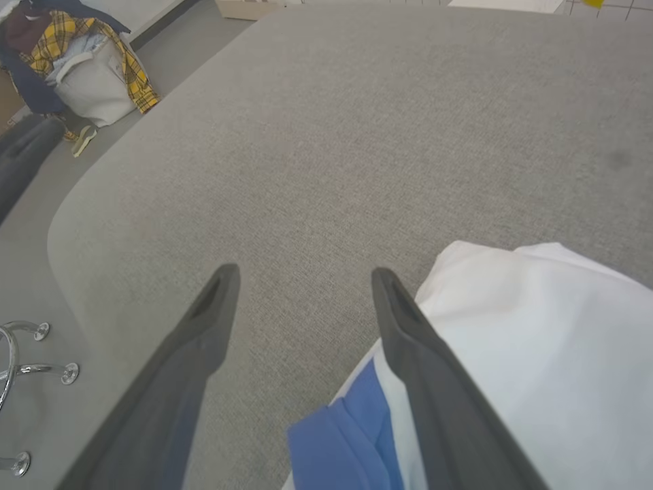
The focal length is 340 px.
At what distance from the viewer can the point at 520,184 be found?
213 mm

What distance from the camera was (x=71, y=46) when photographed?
3.347ft

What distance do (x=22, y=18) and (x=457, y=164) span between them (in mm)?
1395

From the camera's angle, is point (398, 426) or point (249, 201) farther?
point (249, 201)

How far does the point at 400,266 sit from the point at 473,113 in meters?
0.133

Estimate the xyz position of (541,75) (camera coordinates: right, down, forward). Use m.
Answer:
(0.157, -0.124, 0.258)

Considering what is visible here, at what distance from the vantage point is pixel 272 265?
23.8 centimetres

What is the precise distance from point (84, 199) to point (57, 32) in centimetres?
104.2

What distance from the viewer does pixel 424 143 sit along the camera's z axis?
9.83 inches

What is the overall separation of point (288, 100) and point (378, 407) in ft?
0.948

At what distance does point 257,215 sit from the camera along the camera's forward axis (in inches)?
10.44

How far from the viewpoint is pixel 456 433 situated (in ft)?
0.214

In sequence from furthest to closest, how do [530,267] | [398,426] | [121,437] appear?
[530,267] → [398,426] → [121,437]

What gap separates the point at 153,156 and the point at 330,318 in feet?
0.960

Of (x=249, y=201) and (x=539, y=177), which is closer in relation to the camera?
(x=539, y=177)

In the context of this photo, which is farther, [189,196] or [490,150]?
[189,196]

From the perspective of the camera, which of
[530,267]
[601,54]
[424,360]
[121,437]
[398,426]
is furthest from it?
[601,54]

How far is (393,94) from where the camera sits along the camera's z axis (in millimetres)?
288

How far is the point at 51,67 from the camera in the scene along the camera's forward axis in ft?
3.323

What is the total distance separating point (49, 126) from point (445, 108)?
27.9 centimetres

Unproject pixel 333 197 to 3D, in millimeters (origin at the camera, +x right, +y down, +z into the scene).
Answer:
(5, -35, 249)

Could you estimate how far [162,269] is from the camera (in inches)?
10.88

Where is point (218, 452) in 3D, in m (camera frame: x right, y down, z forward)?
(-0.066, 0.127, 0.200)
